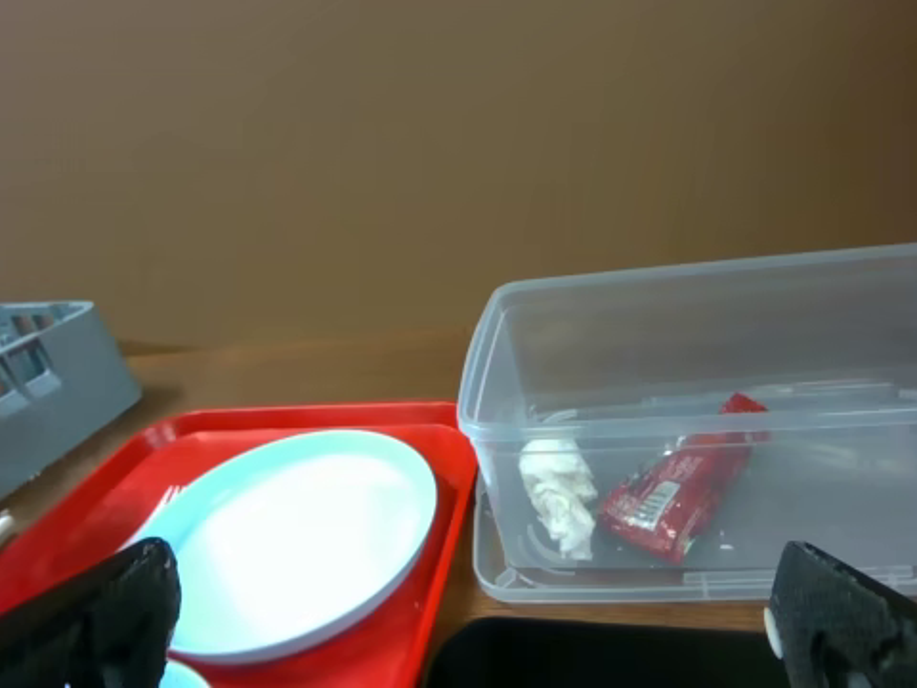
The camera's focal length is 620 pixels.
**Question:** How far do the fingertips need to slide left or right to match up with the red snack wrapper? Answer in millimeters. Tell me briefly.
**Answer:** Just about 83 millimetres to the right.

**Question:** How far in front of the end effector tip, along its axis, is the red snack wrapper? Answer in millimeters. Tell me briefly.
**Answer:** It's 157 millimetres.

